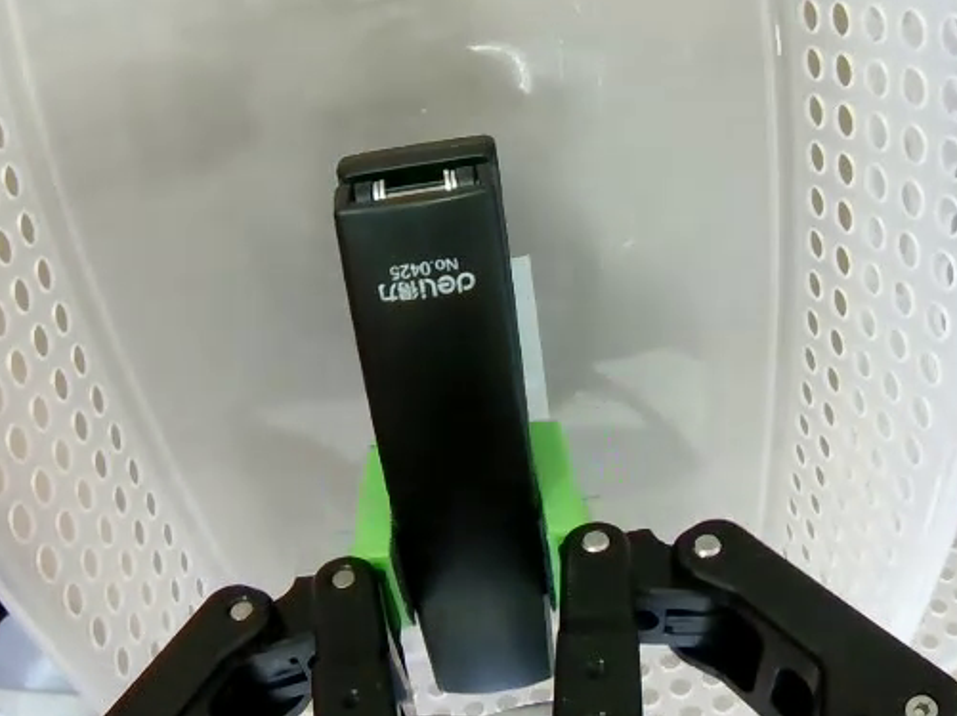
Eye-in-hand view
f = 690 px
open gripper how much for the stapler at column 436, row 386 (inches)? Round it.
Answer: 1 inch
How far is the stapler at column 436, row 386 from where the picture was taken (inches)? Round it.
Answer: 4 inches
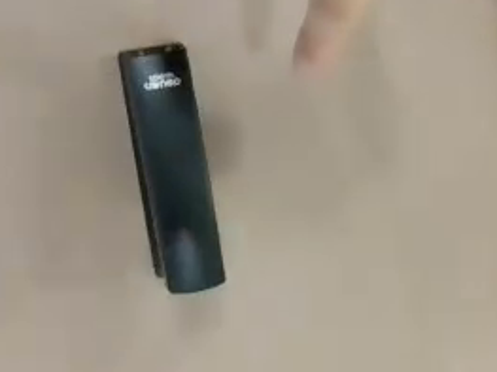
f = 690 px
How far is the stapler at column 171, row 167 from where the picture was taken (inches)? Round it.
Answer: 12 inches
